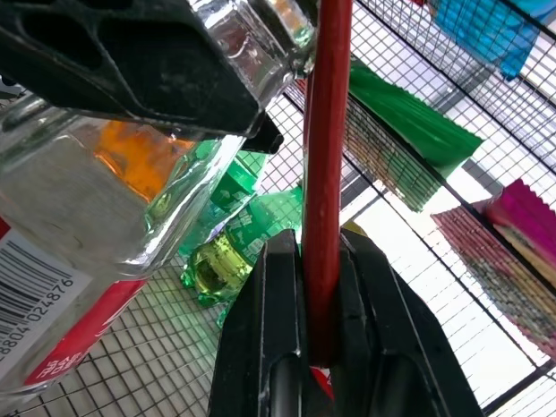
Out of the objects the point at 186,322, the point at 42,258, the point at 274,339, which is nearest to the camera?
the point at 274,339

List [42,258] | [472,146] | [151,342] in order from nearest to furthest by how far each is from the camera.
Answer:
1. [42,258]
2. [472,146]
3. [151,342]

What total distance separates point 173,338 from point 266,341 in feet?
0.728

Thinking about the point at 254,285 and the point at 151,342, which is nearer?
the point at 254,285

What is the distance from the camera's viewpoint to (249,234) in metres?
0.320

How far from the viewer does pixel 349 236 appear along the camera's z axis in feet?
0.281

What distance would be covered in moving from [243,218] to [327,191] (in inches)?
10.42

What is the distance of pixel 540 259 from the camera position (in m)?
0.167

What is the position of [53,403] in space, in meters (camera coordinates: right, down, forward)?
(-0.099, 0.086, 0.152)

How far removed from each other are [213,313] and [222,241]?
0.225ft

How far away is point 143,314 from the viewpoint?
0.815 ft

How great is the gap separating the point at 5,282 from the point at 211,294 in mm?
253

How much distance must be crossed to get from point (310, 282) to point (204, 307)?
0.279 meters

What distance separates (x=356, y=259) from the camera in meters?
0.077

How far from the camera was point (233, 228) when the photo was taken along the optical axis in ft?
1.086

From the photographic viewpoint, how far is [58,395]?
0.517 ft

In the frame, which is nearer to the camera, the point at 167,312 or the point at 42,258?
the point at 42,258

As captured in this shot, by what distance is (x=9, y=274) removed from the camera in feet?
0.272

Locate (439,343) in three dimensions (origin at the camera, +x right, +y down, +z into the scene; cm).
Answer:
(2.9, 2.4, 6.3)

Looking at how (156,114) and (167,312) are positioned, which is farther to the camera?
(167,312)

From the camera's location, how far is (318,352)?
7.0cm

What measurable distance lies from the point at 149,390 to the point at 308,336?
0.176m

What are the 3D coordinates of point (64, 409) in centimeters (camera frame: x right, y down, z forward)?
(-9.5, 9.0, 15.5)
